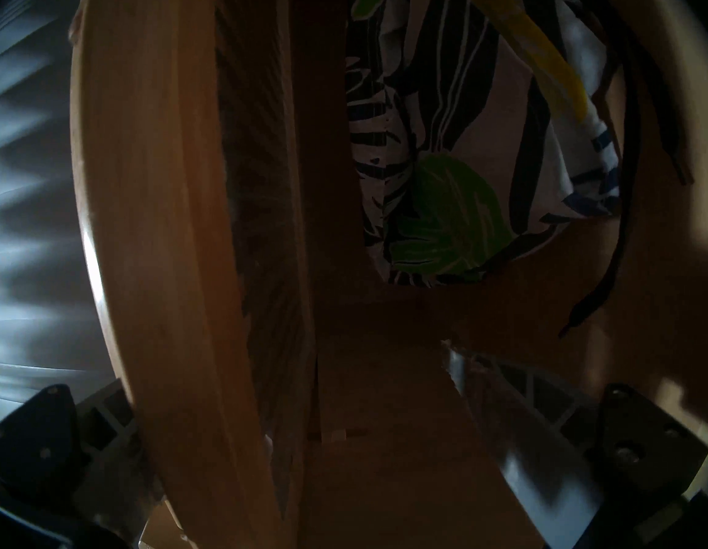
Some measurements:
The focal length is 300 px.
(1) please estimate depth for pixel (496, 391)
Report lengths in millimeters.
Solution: The camera is 80 millimeters from pixel (496, 391).
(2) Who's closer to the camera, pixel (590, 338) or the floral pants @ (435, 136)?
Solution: I'd say pixel (590, 338).
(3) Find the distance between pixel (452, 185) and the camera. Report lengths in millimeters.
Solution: 194 millimeters or so.
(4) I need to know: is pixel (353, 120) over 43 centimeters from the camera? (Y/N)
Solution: N
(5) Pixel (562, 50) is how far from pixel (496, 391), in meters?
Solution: Somewhere around 0.143 meters.
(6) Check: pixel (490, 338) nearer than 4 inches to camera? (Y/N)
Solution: N
